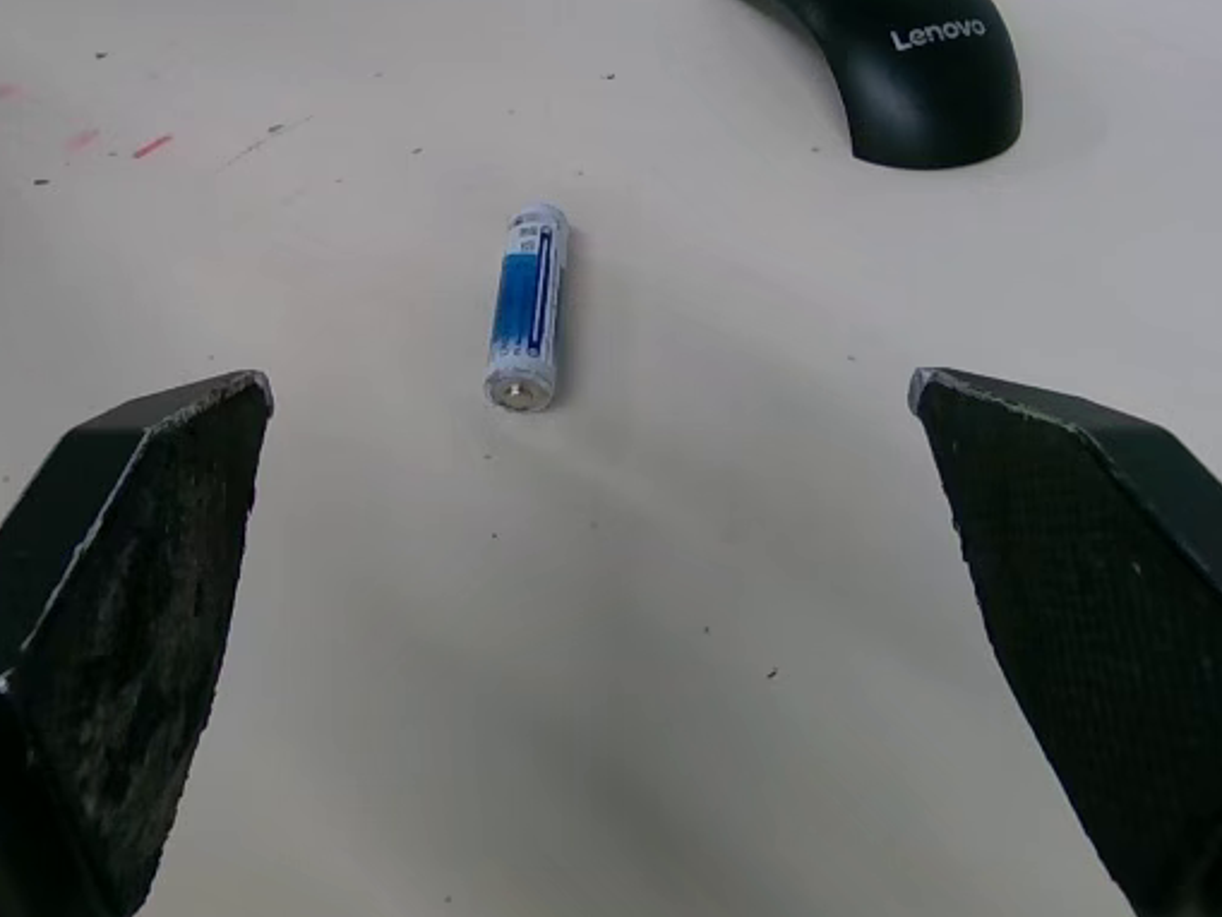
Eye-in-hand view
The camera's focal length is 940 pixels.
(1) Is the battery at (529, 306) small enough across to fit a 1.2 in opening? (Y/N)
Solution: Y
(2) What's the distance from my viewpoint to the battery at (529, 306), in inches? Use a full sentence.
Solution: The battery at (529, 306) is at a depth of 7.4 in.
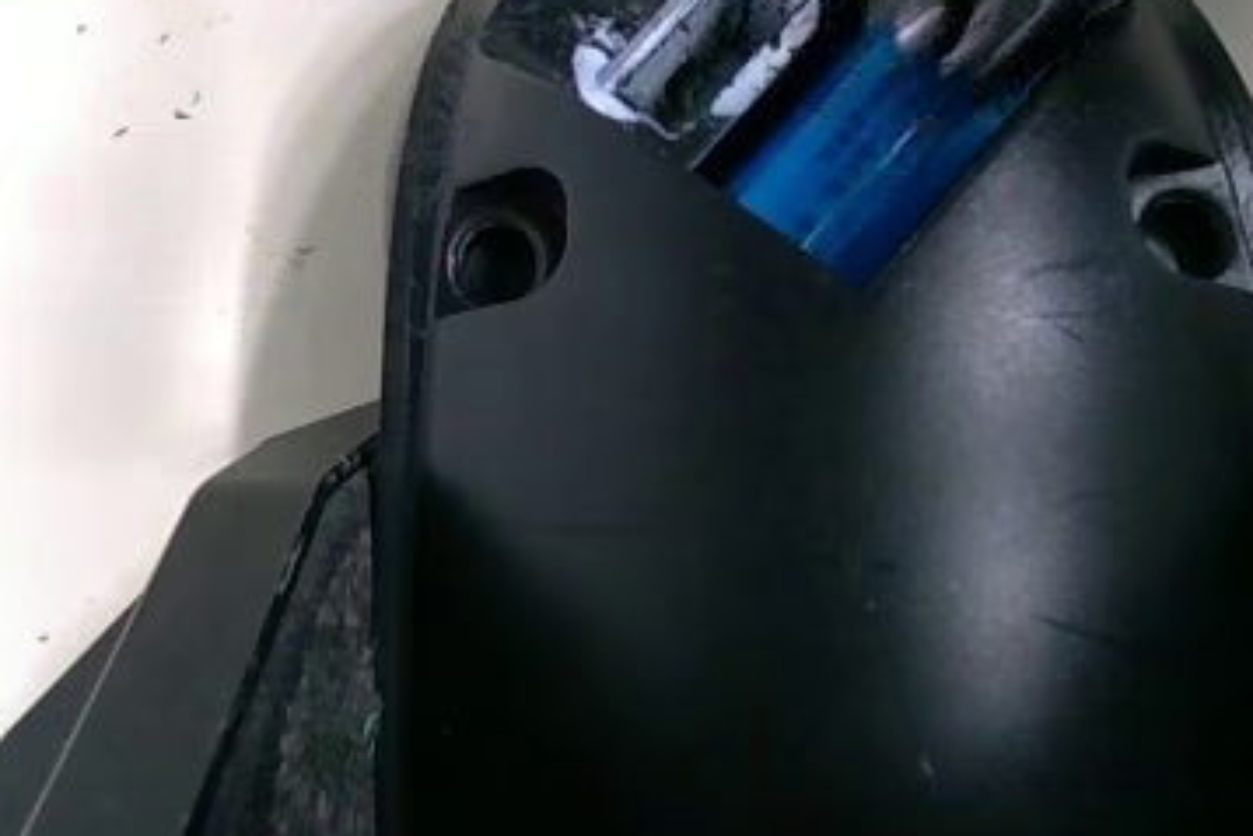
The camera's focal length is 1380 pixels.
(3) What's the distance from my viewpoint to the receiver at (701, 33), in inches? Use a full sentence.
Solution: The receiver at (701, 33) is at a depth of 3.4 in.
